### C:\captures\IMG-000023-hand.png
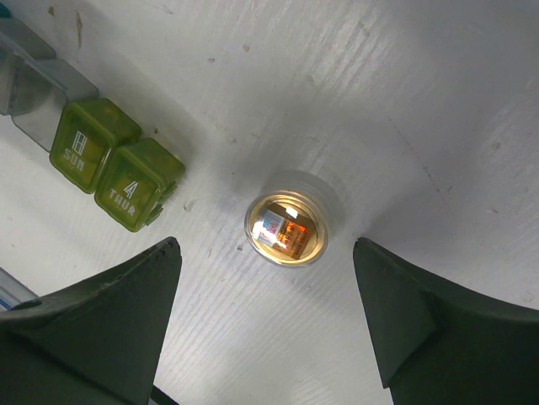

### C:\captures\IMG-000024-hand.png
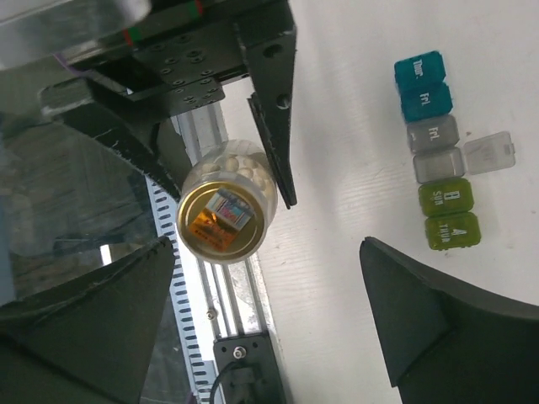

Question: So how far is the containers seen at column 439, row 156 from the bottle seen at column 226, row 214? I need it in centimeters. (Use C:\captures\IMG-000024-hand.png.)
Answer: 22.8

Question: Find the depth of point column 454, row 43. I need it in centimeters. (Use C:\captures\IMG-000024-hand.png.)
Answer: 30.1

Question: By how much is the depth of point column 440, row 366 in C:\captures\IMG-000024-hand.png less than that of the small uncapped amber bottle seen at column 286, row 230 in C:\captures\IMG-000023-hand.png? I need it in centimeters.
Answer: 6.4

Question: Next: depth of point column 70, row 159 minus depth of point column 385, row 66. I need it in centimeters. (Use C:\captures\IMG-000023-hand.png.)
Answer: 4.1

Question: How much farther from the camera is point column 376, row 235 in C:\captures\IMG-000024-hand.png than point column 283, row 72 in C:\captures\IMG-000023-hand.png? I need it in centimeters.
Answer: 19.3

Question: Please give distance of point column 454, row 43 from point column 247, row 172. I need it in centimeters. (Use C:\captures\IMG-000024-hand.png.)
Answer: 26.8

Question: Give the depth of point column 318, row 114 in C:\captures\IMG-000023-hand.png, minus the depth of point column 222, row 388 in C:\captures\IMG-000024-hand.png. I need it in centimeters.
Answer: -24.0

